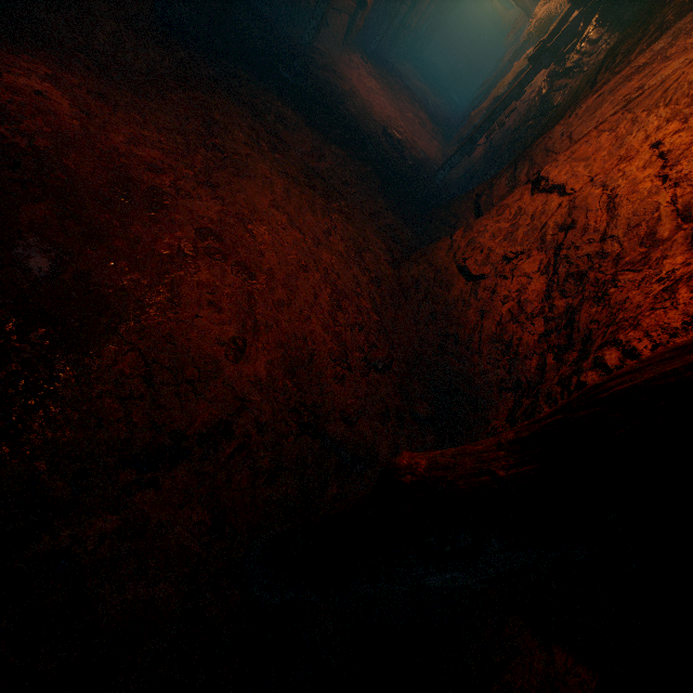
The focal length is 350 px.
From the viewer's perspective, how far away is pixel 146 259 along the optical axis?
8.05 feet

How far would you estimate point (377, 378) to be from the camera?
10.9ft

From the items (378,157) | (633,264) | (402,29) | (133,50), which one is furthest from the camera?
(402,29)

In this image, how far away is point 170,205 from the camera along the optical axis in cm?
288

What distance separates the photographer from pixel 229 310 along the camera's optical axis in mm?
2566

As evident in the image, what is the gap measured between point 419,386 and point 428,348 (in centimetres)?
49

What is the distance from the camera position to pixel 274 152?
14.7 ft

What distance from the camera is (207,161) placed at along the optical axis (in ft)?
11.8

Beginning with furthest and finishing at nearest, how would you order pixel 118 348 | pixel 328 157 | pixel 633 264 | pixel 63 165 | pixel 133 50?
pixel 328 157 → pixel 133 50 → pixel 63 165 → pixel 633 264 → pixel 118 348

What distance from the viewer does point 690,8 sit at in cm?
361

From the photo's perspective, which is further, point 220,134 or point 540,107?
point 540,107

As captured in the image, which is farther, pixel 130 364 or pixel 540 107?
pixel 540 107

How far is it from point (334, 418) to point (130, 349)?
1465 millimetres

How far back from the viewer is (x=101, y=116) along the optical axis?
2895 millimetres

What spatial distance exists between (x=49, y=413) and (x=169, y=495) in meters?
0.74

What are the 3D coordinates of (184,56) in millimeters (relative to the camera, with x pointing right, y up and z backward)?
(-1934, 3461, -4141)

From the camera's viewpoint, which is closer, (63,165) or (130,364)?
(130,364)

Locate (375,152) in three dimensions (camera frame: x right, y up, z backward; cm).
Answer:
(54, 364, -648)

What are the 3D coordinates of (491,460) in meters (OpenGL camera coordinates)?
(0.39, -0.31, -0.94)

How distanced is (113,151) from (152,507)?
278 cm

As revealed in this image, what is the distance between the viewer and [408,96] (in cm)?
1152

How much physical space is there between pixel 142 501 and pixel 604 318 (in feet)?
9.49

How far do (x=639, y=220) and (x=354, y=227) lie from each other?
9.84 ft
